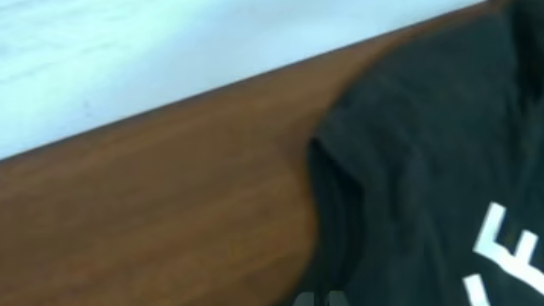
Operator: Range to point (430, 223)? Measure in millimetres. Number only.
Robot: 371
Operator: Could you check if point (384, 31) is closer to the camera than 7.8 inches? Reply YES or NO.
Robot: NO
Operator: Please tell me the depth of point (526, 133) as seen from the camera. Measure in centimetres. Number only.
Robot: 40
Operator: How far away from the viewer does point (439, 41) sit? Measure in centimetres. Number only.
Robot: 43
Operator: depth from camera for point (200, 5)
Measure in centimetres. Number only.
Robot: 33
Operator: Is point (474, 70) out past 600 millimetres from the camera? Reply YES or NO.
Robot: NO
